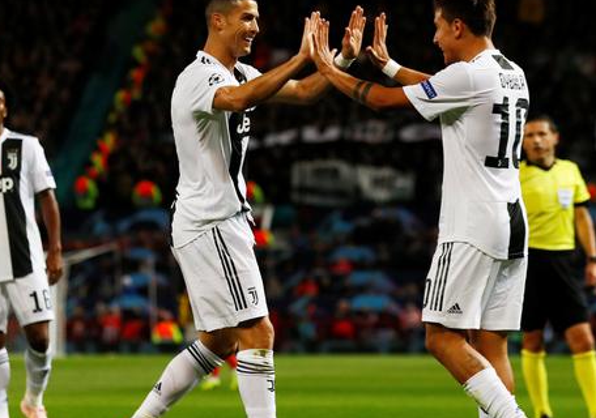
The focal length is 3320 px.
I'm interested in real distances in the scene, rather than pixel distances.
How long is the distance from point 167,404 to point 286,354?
4692cm

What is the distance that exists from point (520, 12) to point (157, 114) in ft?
29.9

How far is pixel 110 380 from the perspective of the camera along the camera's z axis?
41.3 metres

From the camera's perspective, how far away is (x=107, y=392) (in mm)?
35849

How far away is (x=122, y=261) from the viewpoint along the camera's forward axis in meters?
66.8

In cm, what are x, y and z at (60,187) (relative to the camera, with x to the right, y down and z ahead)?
(-525, -48, 7341)

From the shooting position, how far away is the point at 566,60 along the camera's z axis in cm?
7517

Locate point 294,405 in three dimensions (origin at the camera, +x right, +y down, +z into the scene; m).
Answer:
(-0.03, 1.87, 31.51)

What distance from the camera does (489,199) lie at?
16.0 m

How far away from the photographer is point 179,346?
2506 inches

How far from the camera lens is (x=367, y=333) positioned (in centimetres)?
6486

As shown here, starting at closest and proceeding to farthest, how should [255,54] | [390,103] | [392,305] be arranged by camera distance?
[390,103] < [392,305] < [255,54]

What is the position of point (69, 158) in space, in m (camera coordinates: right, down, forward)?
(-5.34, -1.18, 77.67)

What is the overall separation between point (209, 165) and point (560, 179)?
31.1 ft

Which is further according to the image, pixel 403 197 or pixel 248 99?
pixel 403 197

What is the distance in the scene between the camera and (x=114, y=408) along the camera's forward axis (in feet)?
99.4

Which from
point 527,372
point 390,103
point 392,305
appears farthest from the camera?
point 392,305

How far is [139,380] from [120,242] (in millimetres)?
26265

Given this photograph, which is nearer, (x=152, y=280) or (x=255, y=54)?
(x=152, y=280)

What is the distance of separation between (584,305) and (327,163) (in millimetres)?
46687

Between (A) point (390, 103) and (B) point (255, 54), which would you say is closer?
(A) point (390, 103)

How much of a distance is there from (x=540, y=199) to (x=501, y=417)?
9.96m

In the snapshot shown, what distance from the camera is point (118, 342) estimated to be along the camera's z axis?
6398cm
